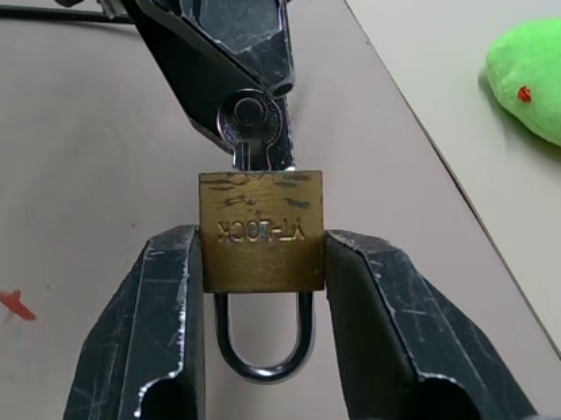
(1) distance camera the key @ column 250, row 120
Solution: roughly 11.6 centimeters
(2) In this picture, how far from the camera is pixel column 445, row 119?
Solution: roughly 30.3 centimeters
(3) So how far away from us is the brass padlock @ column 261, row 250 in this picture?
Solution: roughly 10.8 centimeters
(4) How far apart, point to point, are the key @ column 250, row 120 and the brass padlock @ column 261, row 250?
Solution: roughly 2.8 centimeters
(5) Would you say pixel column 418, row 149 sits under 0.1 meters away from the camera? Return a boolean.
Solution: false
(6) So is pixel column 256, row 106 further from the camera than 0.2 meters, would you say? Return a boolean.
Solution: false
